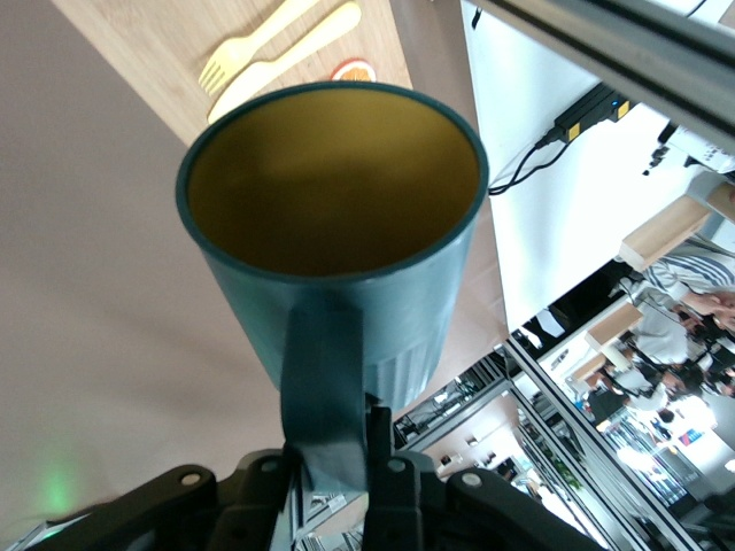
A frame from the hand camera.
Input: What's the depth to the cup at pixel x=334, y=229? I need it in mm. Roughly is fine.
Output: 176 mm
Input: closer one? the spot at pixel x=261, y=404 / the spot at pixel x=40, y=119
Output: the spot at pixel x=40, y=119
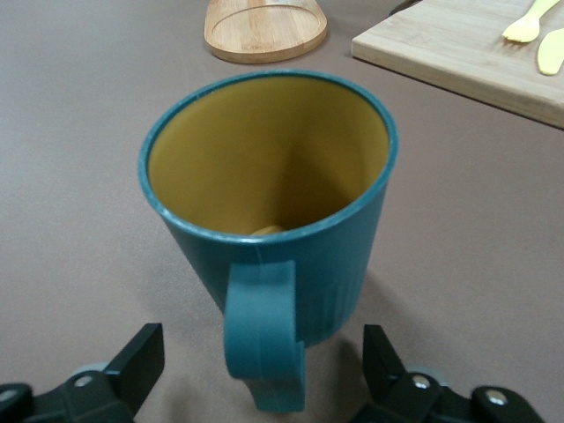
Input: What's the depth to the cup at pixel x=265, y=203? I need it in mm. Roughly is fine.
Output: 185 mm
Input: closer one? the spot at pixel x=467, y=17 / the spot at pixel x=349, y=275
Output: the spot at pixel x=349, y=275
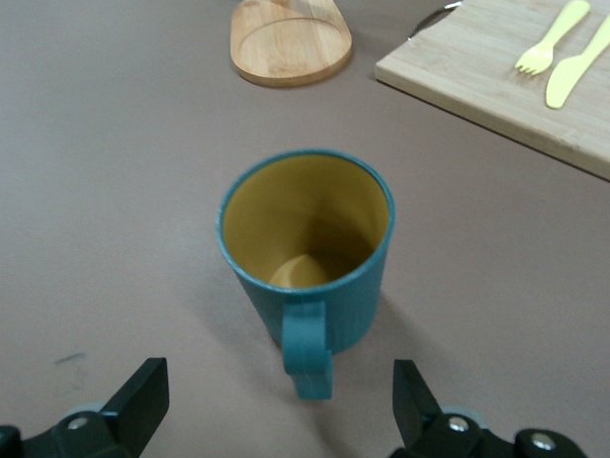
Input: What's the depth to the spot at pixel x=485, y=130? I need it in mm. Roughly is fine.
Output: 336 mm
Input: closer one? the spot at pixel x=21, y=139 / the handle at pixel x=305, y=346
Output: the handle at pixel x=305, y=346
